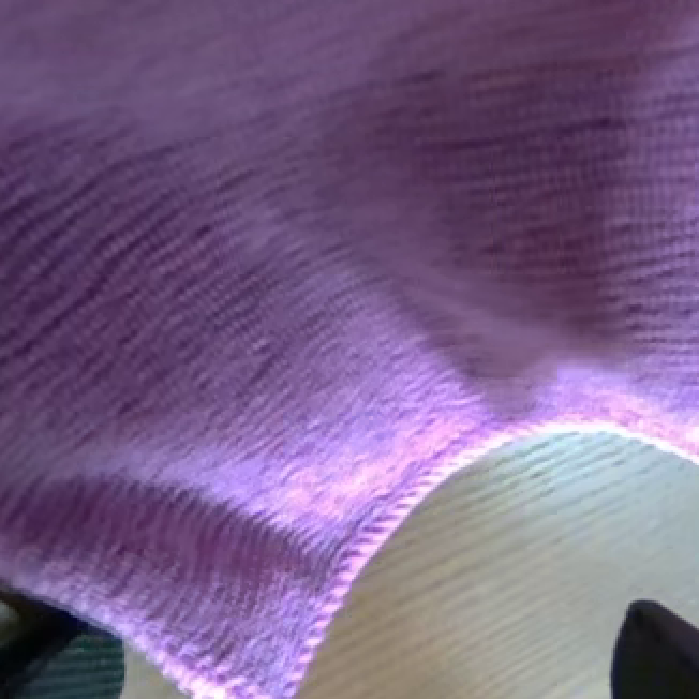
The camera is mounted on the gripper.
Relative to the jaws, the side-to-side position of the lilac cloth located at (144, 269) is 0.02 meters to the left.
